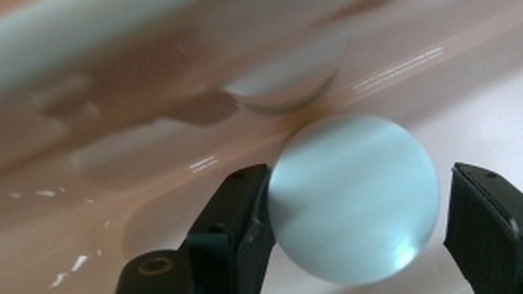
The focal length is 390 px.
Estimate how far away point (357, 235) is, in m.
0.089
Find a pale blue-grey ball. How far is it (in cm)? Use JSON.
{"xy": [354, 199], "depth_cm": 8.9}
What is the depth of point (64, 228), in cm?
13.8
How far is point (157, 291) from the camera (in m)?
0.062
